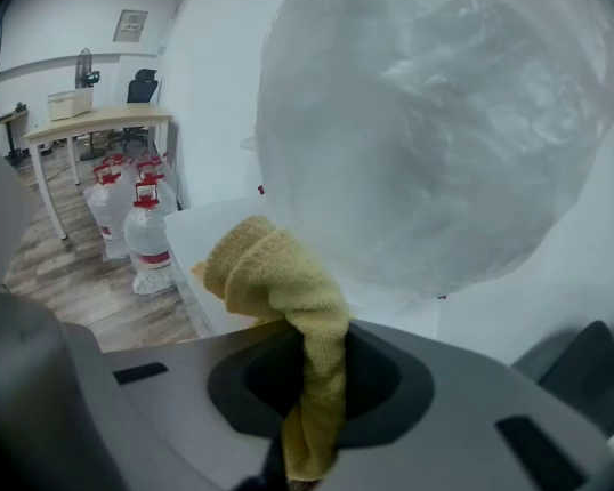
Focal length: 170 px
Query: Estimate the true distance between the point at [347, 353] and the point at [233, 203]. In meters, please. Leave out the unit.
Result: 0.193
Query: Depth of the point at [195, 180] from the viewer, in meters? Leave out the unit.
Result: 0.825
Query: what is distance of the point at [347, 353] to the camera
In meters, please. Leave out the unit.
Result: 0.089
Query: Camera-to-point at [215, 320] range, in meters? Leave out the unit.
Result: 0.099
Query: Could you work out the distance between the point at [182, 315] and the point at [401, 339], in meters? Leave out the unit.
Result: 1.019
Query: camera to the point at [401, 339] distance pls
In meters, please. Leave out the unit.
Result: 0.070
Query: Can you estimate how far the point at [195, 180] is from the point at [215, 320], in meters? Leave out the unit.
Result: 0.988
